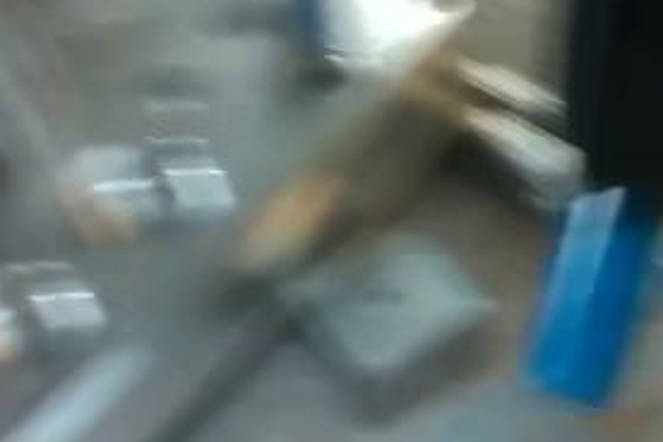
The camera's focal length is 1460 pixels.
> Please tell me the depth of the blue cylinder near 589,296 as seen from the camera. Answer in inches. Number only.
9.6
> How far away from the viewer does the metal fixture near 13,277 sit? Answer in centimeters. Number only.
38.1
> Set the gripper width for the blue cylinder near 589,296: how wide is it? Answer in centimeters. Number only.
1.6
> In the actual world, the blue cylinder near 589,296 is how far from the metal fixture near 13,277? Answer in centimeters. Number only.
20.1
